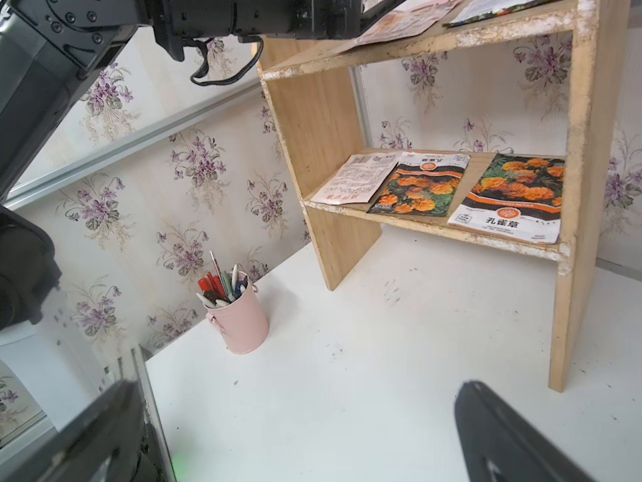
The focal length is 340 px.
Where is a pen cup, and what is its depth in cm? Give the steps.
Location: (239, 320)
Endpoints: (221, 335), (262, 309)
Apparent span = sqrt((262 - 221)**2 + (335 - 309)**2) = 49 px
Real span ~ 8.6 cm
Depth = focal length * real span / apparent span = 340 * 8.6 / 49 = 59.7 cm
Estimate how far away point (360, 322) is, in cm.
62.0
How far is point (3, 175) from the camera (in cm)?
26.6
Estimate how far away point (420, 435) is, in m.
0.444
